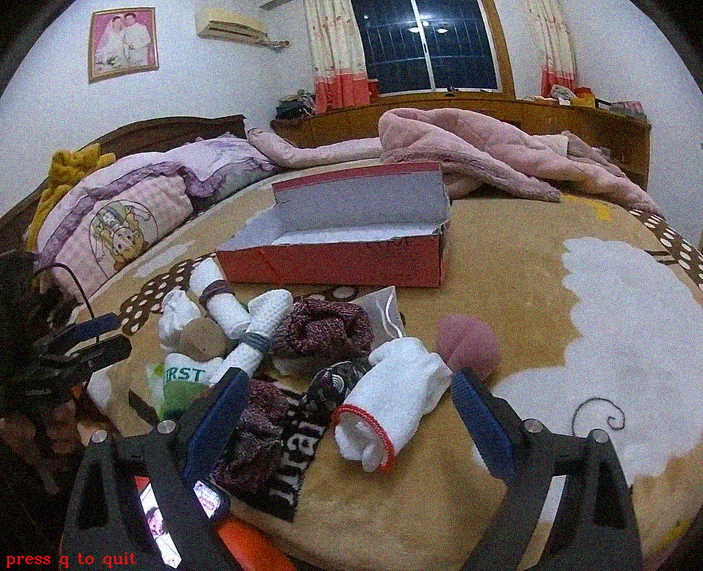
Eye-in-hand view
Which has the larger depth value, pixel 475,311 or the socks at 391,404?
pixel 475,311
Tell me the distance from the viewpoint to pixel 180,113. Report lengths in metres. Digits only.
1.280
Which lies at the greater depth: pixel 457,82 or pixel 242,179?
pixel 457,82
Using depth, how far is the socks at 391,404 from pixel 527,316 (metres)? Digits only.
0.140
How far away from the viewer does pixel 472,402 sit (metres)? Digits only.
0.088
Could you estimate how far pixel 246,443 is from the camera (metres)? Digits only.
0.114
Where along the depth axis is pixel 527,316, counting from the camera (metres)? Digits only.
0.184
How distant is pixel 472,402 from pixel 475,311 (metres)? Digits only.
0.132
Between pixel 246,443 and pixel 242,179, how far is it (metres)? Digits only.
1.188
